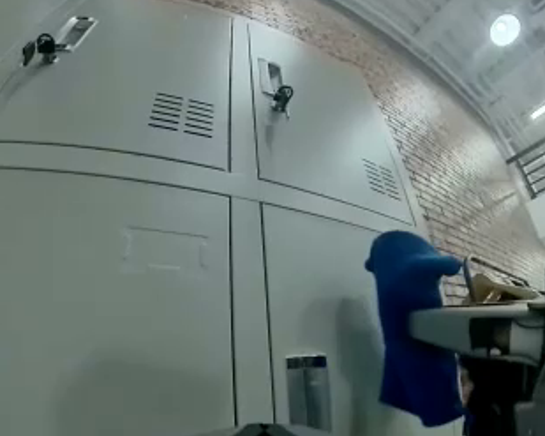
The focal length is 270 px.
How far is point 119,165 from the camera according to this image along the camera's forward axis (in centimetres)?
22.5

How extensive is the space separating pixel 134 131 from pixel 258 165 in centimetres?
13.0

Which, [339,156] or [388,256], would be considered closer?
[388,256]

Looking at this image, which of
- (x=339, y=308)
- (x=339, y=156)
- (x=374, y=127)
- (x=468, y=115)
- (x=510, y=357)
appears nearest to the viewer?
(x=510, y=357)

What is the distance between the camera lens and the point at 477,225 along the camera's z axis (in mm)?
2131

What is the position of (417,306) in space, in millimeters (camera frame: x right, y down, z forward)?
(117, 65, 189)

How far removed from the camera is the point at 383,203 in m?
0.381

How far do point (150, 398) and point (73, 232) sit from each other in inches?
5.34

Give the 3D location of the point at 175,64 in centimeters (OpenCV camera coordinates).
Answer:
(-12.4, -21.0, 34.4)

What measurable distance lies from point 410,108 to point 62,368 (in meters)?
3.400

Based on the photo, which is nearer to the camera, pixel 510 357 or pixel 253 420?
pixel 510 357

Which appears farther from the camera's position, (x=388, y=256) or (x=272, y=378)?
(x=388, y=256)

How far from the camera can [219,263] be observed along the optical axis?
0.214 m

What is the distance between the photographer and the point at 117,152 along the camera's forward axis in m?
0.231

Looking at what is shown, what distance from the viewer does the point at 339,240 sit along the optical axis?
0.962 ft

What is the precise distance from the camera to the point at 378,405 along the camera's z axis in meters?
0.204

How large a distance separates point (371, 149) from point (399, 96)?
3.008 m

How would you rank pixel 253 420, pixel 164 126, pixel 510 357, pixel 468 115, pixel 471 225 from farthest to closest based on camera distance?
1. pixel 468 115
2. pixel 471 225
3. pixel 164 126
4. pixel 253 420
5. pixel 510 357

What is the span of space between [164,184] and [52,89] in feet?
0.599

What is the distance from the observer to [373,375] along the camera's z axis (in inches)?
8.64

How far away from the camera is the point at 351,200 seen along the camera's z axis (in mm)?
345

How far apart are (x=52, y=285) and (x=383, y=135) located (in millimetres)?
553

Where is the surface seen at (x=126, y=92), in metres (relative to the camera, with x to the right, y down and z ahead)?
(-0.157, -0.147, 0.279)
